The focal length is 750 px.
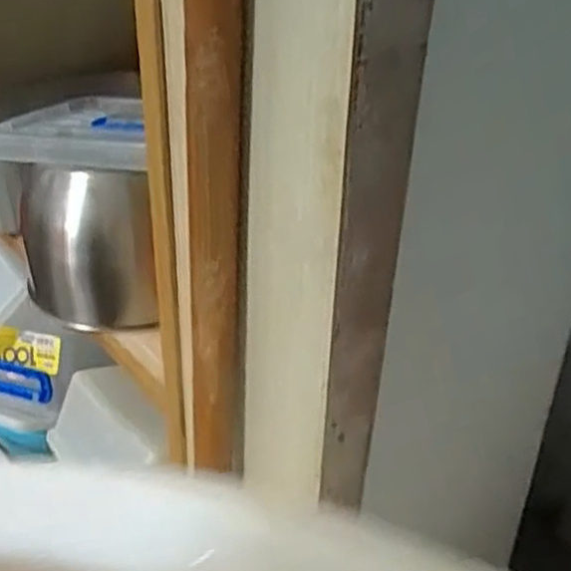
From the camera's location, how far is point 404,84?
31.8 centimetres

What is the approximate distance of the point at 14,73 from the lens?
1040 millimetres

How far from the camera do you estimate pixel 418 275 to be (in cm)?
45.2

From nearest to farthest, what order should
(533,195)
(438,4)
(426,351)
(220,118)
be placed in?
(438,4)
(220,118)
(533,195)
(426,351)

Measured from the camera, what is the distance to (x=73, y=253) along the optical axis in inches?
25.92

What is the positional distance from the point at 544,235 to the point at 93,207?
367 millimetres

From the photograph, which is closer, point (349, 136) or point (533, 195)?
point (349, 136)

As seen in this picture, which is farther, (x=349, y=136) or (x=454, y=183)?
(x=454, y=183)

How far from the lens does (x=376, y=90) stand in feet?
1.023

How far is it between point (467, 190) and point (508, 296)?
96mm

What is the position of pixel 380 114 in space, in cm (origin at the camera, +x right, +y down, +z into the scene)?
(3.8, -6.9, 32.0)

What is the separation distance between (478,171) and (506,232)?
55mm

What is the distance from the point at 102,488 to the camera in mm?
132

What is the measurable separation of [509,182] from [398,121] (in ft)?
0.410

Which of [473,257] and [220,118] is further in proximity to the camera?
[473,257]

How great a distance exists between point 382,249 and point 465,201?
0.086 m

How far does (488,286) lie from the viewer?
1.557 feet

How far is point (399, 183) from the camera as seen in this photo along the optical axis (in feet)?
1.146

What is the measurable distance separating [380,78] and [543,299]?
9.75 inches

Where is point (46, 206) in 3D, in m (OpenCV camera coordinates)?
(-0.220, -0.072, 0.683)

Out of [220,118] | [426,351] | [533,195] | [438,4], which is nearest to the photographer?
[438,4]

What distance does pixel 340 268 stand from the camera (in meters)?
0.356

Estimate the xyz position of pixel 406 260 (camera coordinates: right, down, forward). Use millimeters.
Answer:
(67, -13, 439)
